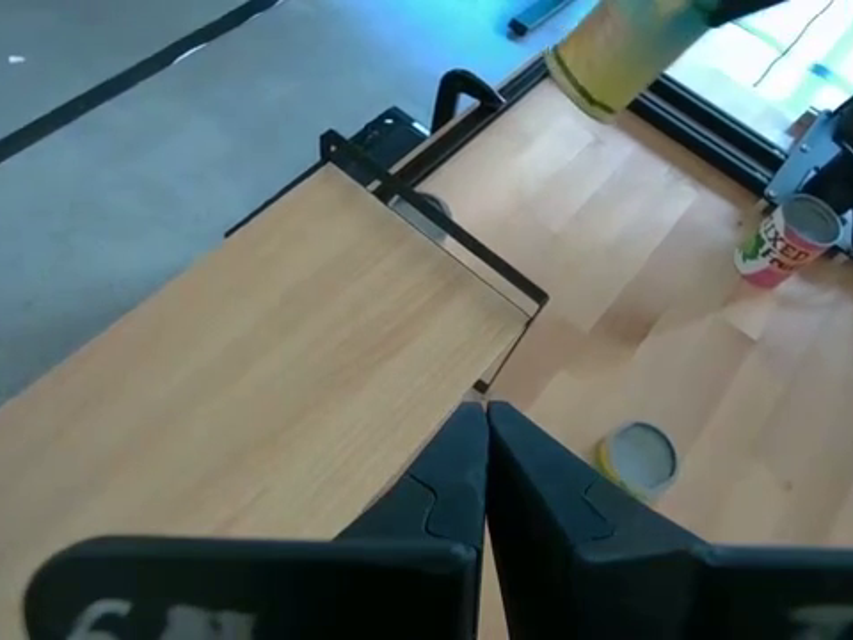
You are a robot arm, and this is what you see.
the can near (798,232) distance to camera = 23.0 inches
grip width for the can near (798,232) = 2.5 inches
